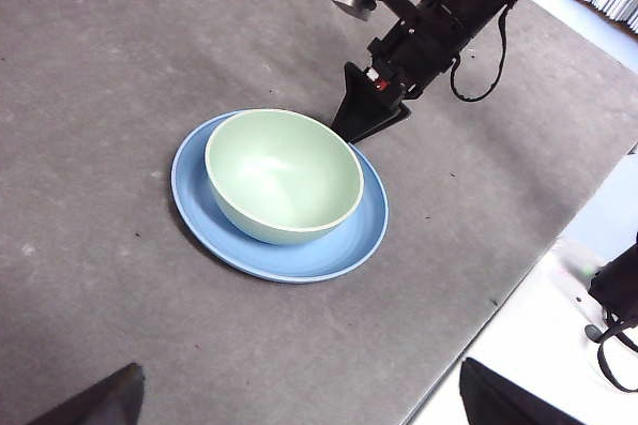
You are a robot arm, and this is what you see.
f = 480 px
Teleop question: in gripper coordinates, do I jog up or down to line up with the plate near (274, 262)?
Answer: down
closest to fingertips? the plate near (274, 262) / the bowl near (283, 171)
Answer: plate
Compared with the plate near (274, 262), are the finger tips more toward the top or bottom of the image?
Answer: bottom
